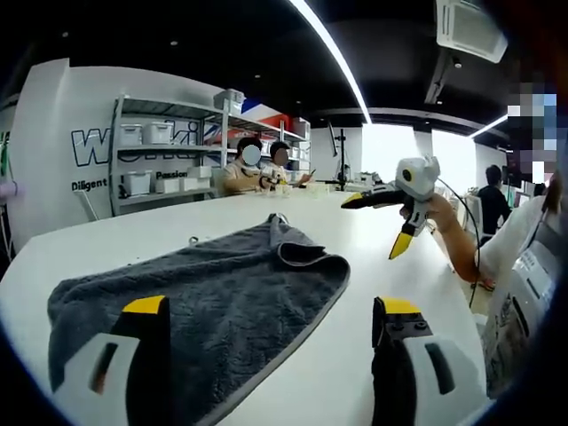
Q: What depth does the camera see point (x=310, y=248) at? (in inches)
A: 14.5 in.
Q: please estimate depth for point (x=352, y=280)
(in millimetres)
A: 295 mm.
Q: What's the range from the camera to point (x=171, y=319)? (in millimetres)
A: 174 mm.
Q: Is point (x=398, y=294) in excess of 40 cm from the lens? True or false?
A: False.
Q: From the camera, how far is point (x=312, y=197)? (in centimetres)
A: 131.5 cm.
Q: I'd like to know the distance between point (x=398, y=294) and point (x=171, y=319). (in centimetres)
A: 33.0 cm.
